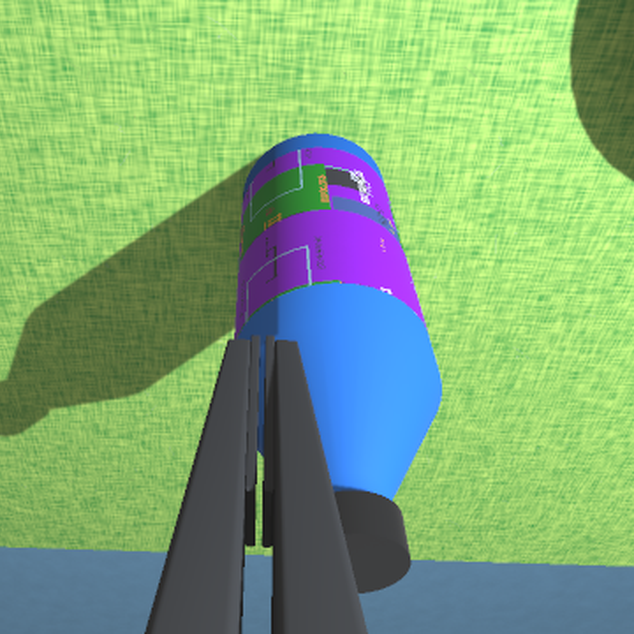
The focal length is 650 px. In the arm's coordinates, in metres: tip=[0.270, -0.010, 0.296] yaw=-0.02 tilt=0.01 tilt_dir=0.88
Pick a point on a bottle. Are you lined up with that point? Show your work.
Bottle: pixel (344, 330)
Going straight down, the gripper lands at: (265, 41)
Gap right in the image ≈ 0.025 m
Gap up in the image ≈ -0.043 m
Image right, in the arm's axes = (cos(yaw), sin(yaw)) = (cos(-0.02), sin(-0.02)) = (1.000, -0.020)
Image up, in the arm's axes = (-sin(yaw), cos(yaw)) = (0.020, 1.000)
Move = gap right * image right + gap up * image up = 0.025 * (1.000, -0.020) + (-0.043) * (0.020, 1.000) = (0.024, -0.043) m
Goal = tip + move = (0.270, -0.010) + (0.024, -0.043) = (0.294, -0.053) m
Distance to move = sqrt(0.024^2 + (-0.043)^2) = 0.049 m
Lined up (within 0.02 m)? 0.049 >= 0.02, so no
